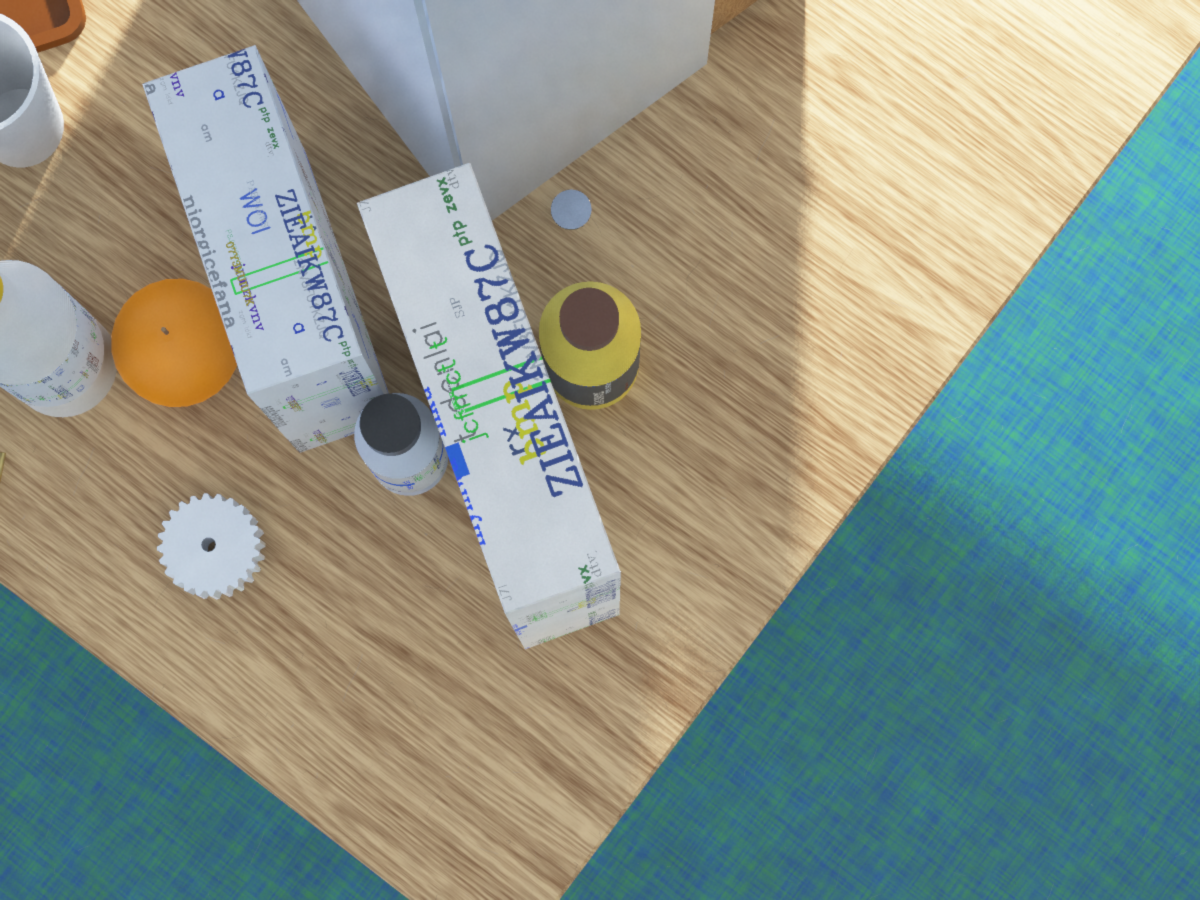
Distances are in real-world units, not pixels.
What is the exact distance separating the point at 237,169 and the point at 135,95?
25.0 centimetres

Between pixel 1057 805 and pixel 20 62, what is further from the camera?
pixel 1057 805

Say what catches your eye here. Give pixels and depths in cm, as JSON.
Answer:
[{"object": "gear", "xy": [196, 539], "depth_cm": 145.1}]

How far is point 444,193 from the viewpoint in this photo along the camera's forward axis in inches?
48.04

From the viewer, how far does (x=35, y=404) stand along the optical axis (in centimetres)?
143.9

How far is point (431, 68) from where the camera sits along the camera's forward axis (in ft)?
3.837

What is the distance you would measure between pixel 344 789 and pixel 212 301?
0.272 meters

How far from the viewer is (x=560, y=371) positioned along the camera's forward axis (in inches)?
54.62

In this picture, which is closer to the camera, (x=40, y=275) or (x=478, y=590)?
(x=40, y=275)

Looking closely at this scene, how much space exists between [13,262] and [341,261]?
19.0 centimetres

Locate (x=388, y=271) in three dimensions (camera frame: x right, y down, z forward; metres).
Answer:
(-0.095, -0.080, 1.216)

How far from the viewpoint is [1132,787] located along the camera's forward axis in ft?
6.854

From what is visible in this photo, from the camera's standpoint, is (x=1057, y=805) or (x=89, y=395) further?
(x=1057, y=805)

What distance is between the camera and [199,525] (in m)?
1.452

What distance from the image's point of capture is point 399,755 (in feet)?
4.788

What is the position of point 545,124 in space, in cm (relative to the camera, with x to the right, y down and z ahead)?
(-2.8, -16.7, 138.3)

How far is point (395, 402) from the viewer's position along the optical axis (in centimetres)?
135.1

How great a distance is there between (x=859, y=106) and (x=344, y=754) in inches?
18.00
